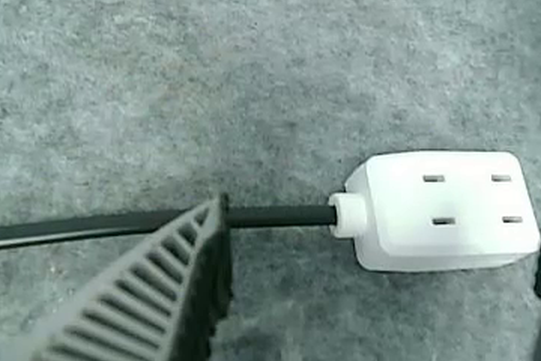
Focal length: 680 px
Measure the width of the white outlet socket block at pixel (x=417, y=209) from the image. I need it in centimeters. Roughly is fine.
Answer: about 3 centimetres
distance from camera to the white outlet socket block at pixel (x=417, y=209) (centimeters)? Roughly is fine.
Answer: about 18 centimetres
